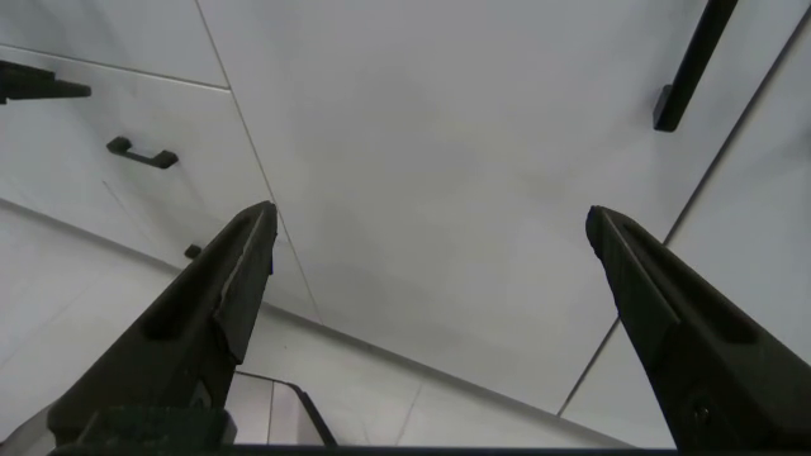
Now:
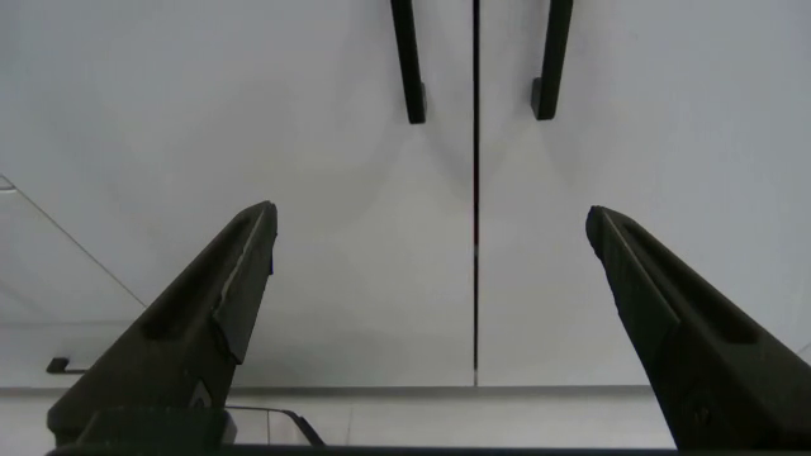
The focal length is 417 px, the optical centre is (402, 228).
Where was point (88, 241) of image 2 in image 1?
[278, 153]
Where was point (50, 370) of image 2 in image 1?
[187, 254]
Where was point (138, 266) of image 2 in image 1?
[308, 188]
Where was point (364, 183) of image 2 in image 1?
[560, 174]
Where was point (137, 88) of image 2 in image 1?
[394, 30]
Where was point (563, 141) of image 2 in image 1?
[806, 193]
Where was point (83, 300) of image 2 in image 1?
[245, 203]
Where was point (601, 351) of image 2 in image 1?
hidden
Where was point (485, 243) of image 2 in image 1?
hidden
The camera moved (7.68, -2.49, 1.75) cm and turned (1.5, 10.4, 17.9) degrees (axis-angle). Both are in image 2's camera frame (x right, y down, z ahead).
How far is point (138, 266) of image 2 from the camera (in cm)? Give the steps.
Same point in image 1: (308, 188)
Lens distortion: small
Corrected for the turn = (308, 188) rotated by (-1.5, -10.4, -17.9) degrees = (219, 242)
Parallax in x = 219 - 138 = 81 px
Pixels from centre = 219 - 402 = -183 px
Depth = (focal length × move right - pixels from centre × move ahead) / parallax = (417 × 7.68 - (-183) × 1.75) / 81 = (3202.56 - (-320.25)) / 81 = 3522.81 / 81 = 43.5 cm
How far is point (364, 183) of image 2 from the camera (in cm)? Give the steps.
Same point in image 1: (560, 174)
Lens distortion: small
Corrected for the turn = (560, 174) rotated by (-1.5, -10.4, -17.9) degrees = (458, 155)
Parallax in x = 458 - 364 = 94 px
Pixels from centre = 458 - 402 = 56 px
Depth = (focal length × move right - pixels from centre × move ahead) / parallax = (417 × 7.68 - 56 × 1.75) / 94 = (3202.56 - 98) / 94 = 3104.56 / 94 = 33.0 cm
